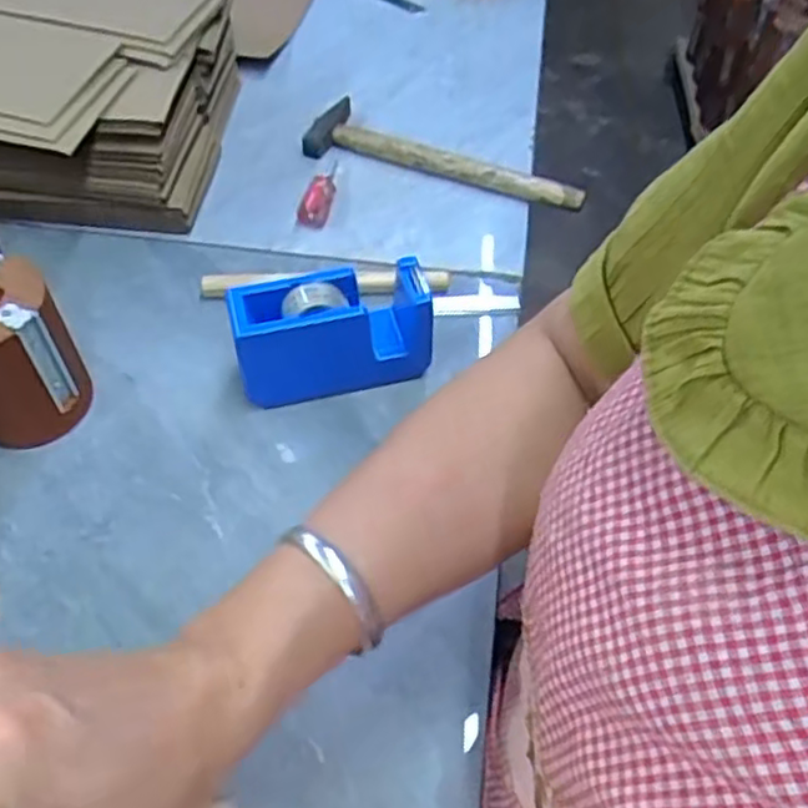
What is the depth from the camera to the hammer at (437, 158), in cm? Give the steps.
Edges: (302, 135), (582, 190)
Actual size parallel to the image plane ≈ 24.5 cm
Size in the image = √((582 − 302)² + (190 − 135)²) = 285 px
Focal length ≈ 820 px
Distance = focal length × actual size ÷ size in the image = 820 × 24.5 ÷ 285 = 70.5 cm
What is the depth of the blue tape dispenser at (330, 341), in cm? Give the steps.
Edges: (235, 352), (433, 311)
Actual size parallel to the image plane ≈ 13.5 cm
Size in the image = √((433 − 235)² + (352 − 311)²) = 202 px
Distance = focal length × actual size ÷ size in the image = 820 × 13.5 ÷ 202 = 54.8 cm
